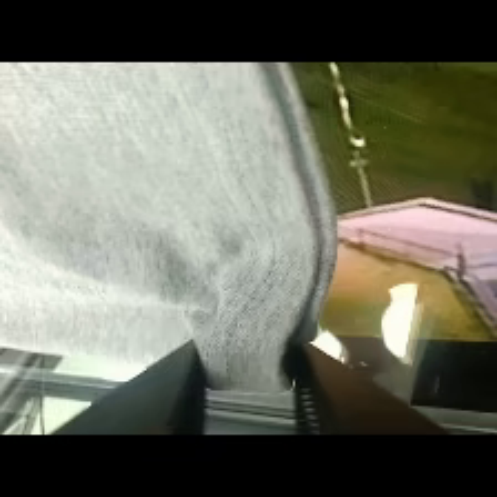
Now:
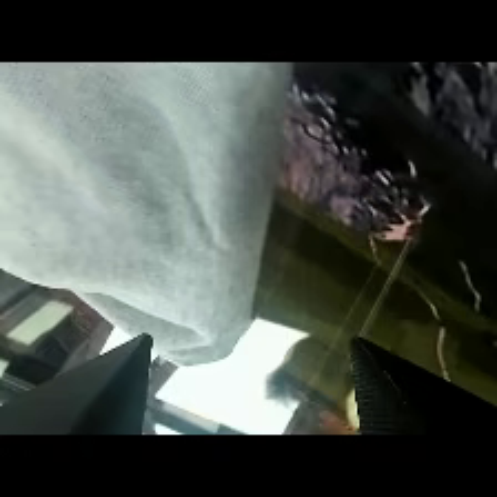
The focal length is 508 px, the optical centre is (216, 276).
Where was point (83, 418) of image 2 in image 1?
on the gripper
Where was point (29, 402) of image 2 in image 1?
on the gripper
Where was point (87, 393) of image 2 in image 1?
on the gripper
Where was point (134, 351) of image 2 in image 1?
on the gripper
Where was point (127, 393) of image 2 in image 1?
on the gripper
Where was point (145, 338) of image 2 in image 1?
on the gripper
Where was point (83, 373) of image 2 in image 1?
on the gripper
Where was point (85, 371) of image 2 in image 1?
on the gripper
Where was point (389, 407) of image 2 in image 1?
on the gripper
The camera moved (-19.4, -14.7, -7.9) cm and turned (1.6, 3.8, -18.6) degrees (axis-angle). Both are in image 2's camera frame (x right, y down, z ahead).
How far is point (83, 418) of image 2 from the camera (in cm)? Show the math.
Match in image 1: it moves with the camera, so can't triangulate
Depth by eye ≈ 11.4 cm
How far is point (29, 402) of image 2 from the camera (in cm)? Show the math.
Match in image 1: it moves with the camera, so can't triangulate
Depth by eye ≈ 11.2 cm
